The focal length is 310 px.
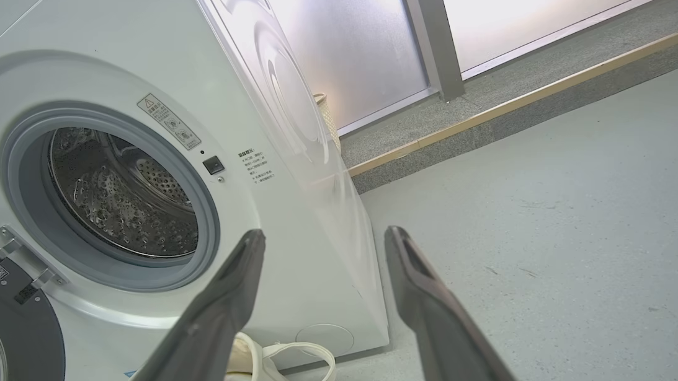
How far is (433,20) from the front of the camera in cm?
106.6

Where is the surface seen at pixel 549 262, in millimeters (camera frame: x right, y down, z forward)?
(429, 148, 637)

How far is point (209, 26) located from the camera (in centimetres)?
31.7

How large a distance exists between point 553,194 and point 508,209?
0.11 meters

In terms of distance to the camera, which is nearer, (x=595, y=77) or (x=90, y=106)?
(x=90, y=106)

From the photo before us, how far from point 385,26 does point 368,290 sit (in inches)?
40.22

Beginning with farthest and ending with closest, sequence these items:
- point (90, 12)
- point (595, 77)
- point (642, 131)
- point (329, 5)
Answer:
1. point (329, 5)
2. point (595, 77)
3. point (642, 131)
4. point (90, 12)

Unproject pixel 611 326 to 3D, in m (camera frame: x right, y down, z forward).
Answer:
(0.442, 0.221, 0.494)

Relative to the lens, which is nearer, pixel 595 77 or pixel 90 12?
pixel 90 12

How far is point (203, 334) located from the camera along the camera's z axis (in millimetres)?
67

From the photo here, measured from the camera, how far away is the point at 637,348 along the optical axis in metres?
0.46

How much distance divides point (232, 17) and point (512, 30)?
3.923 feet

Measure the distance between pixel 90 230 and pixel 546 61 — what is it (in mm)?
1470

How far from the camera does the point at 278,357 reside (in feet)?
1.92

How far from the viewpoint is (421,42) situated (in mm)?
1179

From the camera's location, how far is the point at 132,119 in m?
0.38

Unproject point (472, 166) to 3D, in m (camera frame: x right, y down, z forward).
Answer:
(0.436, -0.079, 1.024)

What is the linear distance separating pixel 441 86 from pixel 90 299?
4.007ft

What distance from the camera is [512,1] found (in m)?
1.13

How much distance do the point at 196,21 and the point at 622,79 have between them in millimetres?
1267

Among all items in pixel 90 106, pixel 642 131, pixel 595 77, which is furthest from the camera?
pixel 595 77

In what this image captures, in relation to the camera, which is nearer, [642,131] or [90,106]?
[90,106]

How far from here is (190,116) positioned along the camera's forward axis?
367 millimetres
